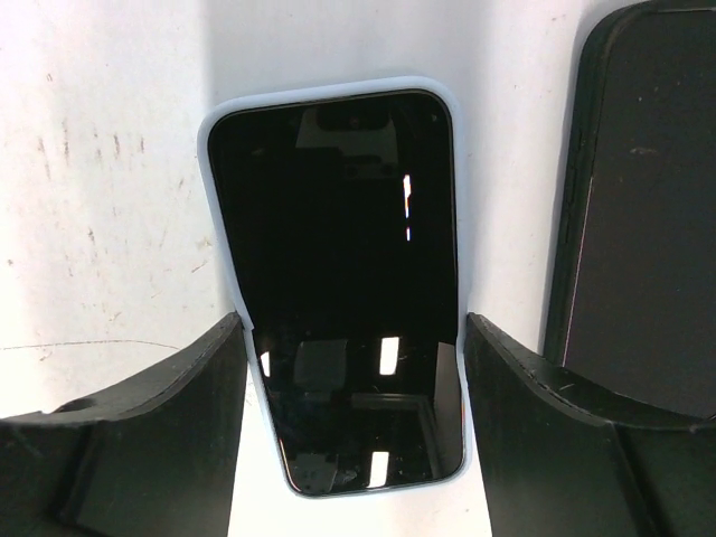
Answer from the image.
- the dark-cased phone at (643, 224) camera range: 14 cm.
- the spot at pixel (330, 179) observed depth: 13 cm.
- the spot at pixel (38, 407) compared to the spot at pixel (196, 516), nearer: The spot at pixel (196, 516).
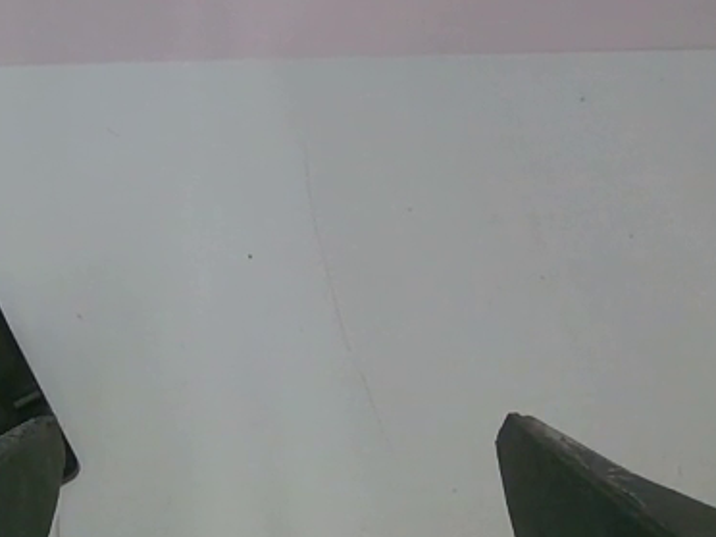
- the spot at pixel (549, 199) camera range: 60 cm.
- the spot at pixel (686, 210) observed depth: 62 cm.
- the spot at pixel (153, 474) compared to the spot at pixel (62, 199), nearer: The spot at pixel (153, 474).
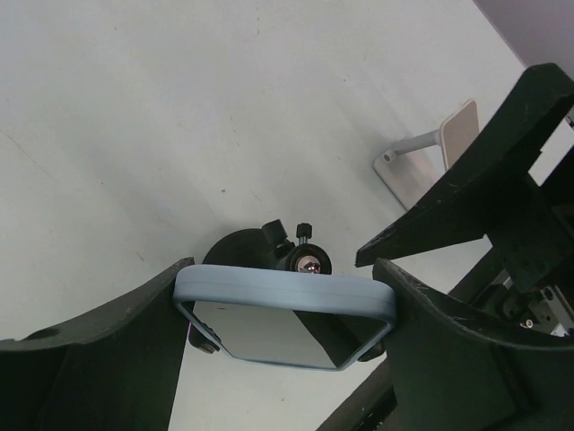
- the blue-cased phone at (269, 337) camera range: 15 cm.
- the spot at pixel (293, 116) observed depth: 42 cm.
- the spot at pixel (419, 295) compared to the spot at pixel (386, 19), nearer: The spot at pixel (419, 295).
